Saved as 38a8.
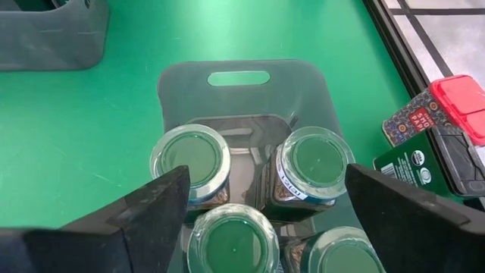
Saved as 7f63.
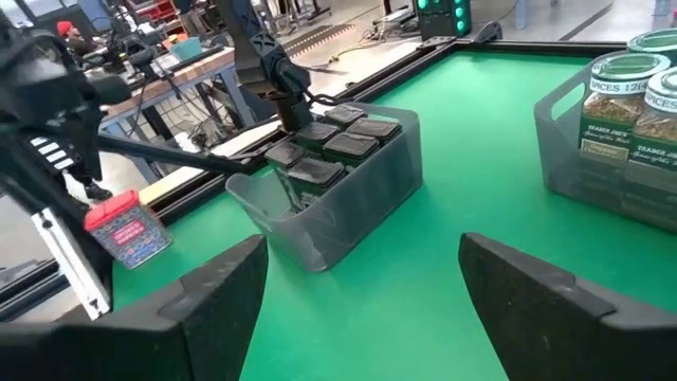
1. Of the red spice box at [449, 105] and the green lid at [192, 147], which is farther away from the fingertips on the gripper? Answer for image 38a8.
The red spice box.
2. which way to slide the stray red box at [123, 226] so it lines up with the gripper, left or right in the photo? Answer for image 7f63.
Right.
